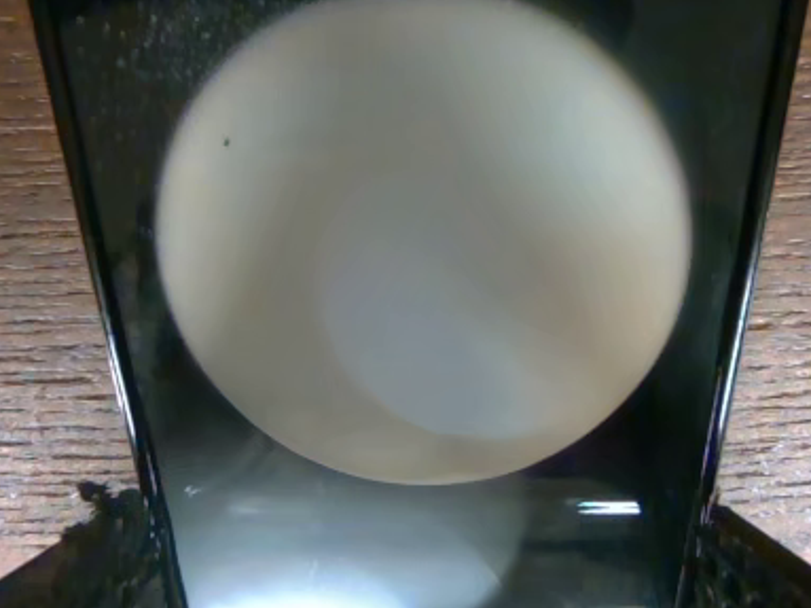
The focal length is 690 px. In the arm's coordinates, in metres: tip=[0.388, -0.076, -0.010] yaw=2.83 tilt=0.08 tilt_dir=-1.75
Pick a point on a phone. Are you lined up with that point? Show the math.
Phone: at (509, 573)
Going straight down, the gripper lands at: (435, 539)
Offset right in the image ≈ 0.010 m
Offset up in the image ≈ -0.003 m
Image right, in the arm's axes = (cos(yaw), sin(yaw)) = (cos(2.83), sin(2.83)) = (-0.952, 0.307)
Image up, in the arm's axes = (-sin(yaw), cos(yaw)) = (-0.307, -0.952)
Move = offset right × image right + offset up × image up = 0.010 × (-0.952, 0.307) + (-0.003) × (-0.307, -0.952) = (-0.009, 0.006) m
Target = tip + move = (0.388, -0.076) + (-0.009, 0.006) = (0.379, -0.070) m
Distance to move = √((-0.009)² + 0.006²) = 0.011 m
Lined up (within 0.02 m)? 0.011 < 0.02, so yes
